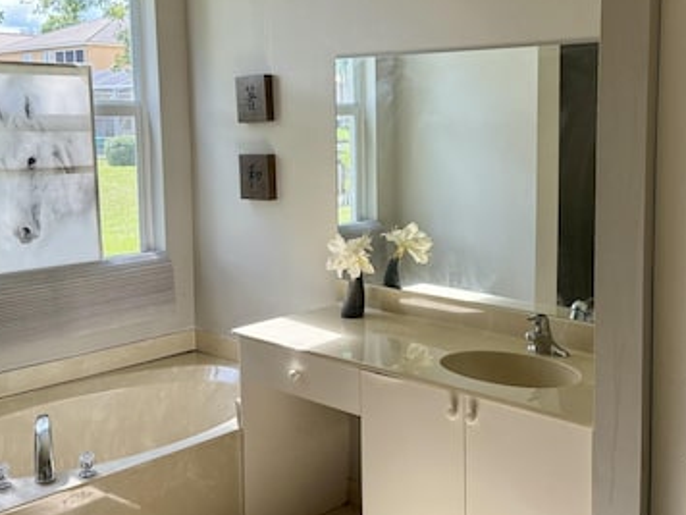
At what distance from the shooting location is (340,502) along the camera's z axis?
342cm

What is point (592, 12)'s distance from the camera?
2388 mm

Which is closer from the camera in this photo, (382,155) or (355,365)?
(355,365)

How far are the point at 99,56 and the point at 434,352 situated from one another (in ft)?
6.41

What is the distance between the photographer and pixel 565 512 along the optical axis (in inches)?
83.1

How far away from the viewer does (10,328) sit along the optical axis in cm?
336

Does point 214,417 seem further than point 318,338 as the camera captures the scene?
Yes

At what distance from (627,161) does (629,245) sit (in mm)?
184

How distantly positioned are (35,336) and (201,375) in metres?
0.67

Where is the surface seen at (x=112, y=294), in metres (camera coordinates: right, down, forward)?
(-0.96, 0.15, 3.63)

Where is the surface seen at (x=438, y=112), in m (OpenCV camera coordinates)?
(0.34, -0.51, 2.89)

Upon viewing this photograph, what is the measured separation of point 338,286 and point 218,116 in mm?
952

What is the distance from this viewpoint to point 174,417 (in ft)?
12.0

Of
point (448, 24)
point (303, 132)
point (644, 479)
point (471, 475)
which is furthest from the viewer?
point (303, 132)

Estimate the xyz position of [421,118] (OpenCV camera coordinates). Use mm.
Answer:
(280, -497, 2949)

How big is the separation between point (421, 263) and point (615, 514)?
4.35 feet

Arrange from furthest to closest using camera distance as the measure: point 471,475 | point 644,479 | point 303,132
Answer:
point 303,132, point 471,475, point 644,479

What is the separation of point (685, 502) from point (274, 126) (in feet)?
7.20

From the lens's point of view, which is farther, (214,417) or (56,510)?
(214,417)

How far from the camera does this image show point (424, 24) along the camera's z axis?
9.34ft

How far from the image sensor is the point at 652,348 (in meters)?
1.80

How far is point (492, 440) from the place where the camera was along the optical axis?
7.42 ft

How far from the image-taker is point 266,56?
3.40m
